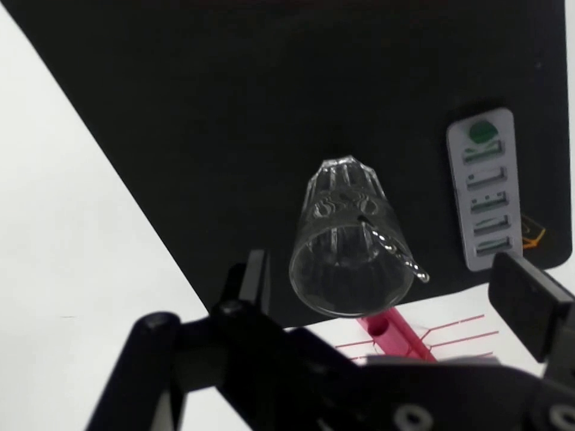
Q1. Which is the far one, the spot at pixel <330, 51> or the grey slotted strip @ <487, 197>?
Options: the grey slotted strip @ <487, 197> | the spot at pixel <330, 51>
A1. the grey slotted strip @ <487, 197>

Q2. Is the spot at pixel <105, 288> farther from the camera than the spot at pixel <193, 185>, or is it the other way around?
Options: the spot at pixel <105, 288> | the spot at pixel <193, 185>
A2. the spot at pixel <105, 288>

Q3. Give me the depth of the spot at pixel <263, 170>.
Options: 62 mm | 200 mm | 111 mm | 359 mm
A3. 359 mm

